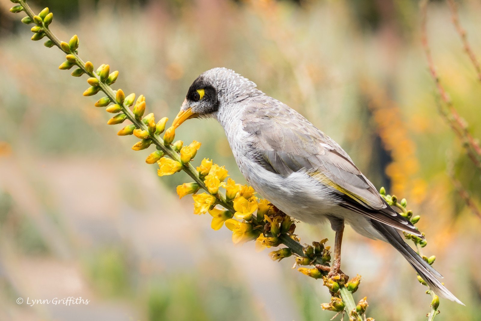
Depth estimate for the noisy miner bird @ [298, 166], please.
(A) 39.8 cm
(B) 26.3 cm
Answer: (A)
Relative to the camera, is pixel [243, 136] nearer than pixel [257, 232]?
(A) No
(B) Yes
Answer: (A)
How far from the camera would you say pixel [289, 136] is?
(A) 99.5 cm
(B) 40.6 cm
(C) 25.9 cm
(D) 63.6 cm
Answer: (B)
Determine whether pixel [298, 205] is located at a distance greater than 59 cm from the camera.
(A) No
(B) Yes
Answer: (A)
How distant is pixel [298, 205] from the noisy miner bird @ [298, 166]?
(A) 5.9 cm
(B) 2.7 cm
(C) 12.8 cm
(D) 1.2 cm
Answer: (B)
